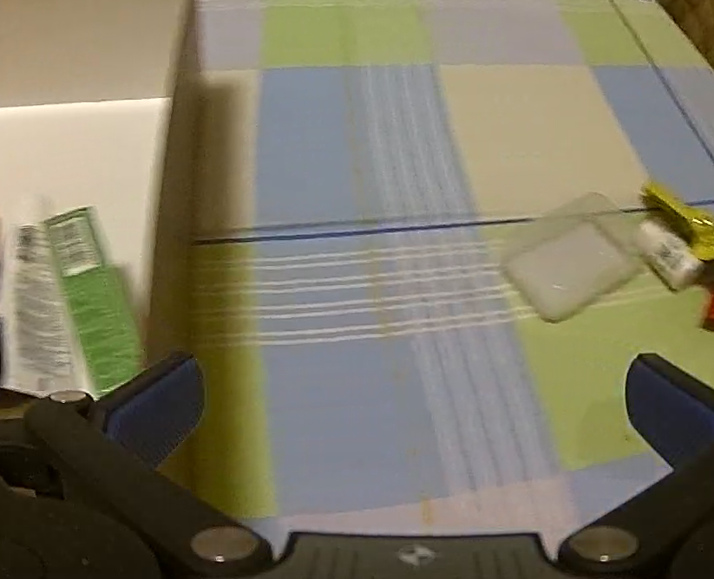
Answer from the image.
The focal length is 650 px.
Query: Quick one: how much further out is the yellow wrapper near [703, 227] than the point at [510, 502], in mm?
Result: 66 mm.
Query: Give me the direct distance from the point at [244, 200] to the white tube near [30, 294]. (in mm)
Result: 154 mm.
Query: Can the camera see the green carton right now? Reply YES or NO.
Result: YES.
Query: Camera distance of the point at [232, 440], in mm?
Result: 324 mm.
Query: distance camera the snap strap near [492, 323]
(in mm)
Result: Not in this picture.
